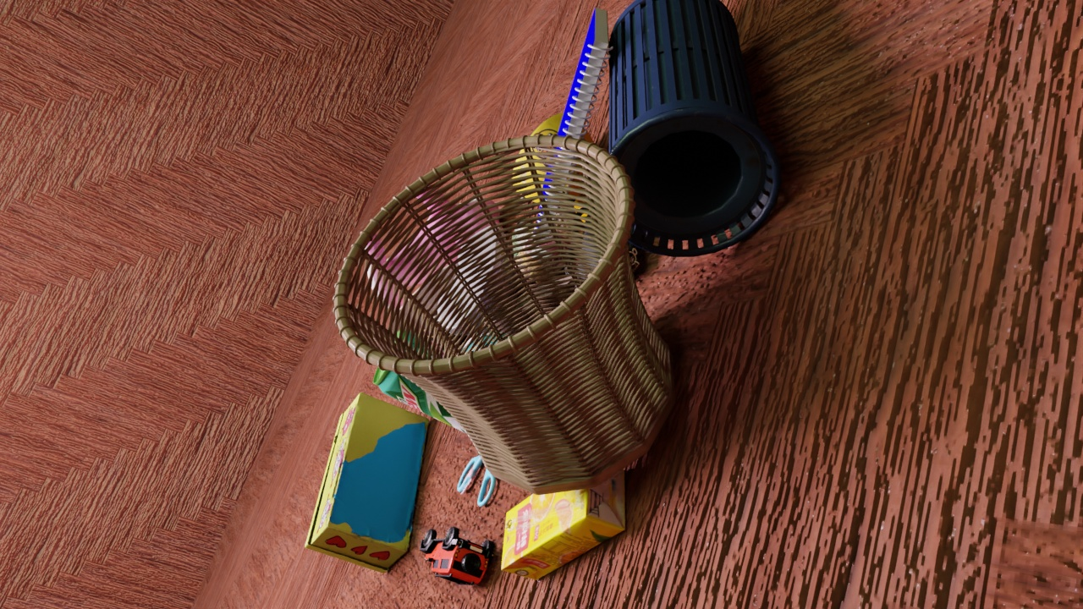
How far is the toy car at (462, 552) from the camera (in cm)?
81.0
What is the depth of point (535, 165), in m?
0.948
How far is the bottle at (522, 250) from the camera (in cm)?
104.2
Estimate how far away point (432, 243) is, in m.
1.131
